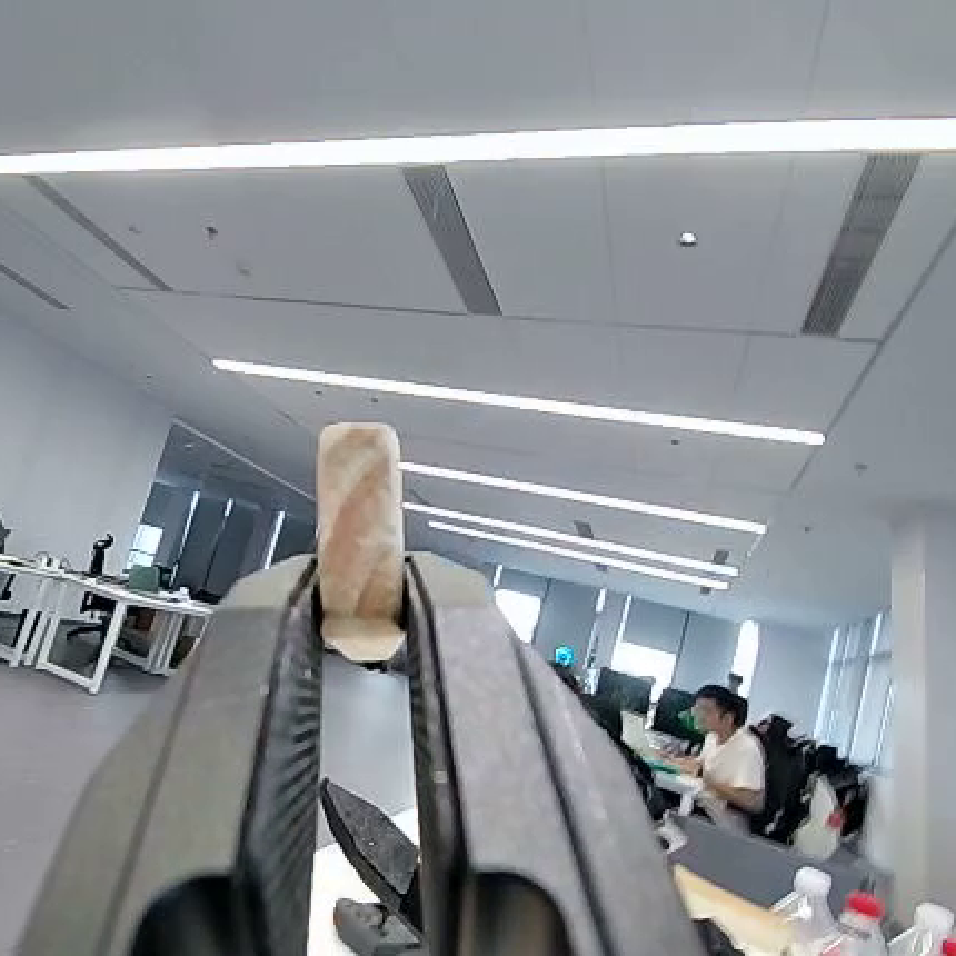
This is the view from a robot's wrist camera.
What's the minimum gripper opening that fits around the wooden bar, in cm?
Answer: 1.2
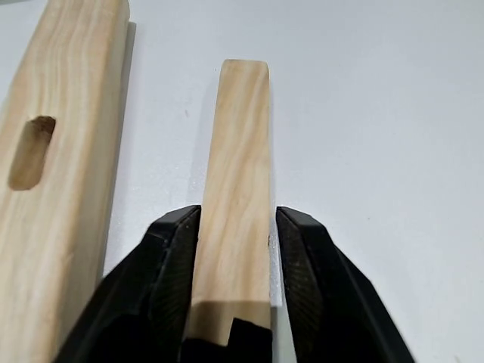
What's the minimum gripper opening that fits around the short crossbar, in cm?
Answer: 2.7
